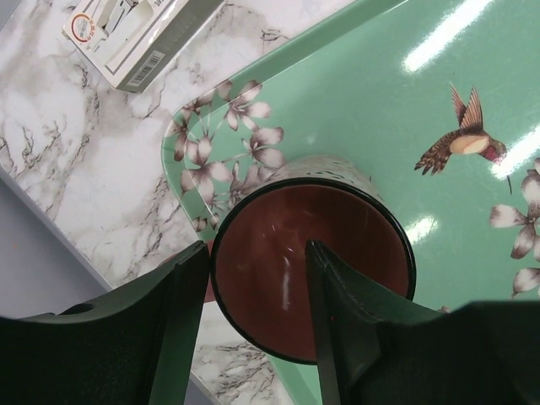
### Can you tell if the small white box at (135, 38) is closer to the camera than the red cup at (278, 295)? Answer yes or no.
No

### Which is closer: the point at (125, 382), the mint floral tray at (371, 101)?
The point at (125, 382)

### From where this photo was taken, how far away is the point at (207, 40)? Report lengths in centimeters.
24.1 cm

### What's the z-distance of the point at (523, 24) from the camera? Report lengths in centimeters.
20.5 cm

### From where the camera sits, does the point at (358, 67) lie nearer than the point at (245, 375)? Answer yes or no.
Yes

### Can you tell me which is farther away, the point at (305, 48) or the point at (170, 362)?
The point at (305, 48)

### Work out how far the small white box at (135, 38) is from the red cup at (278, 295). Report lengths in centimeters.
18.8 cm

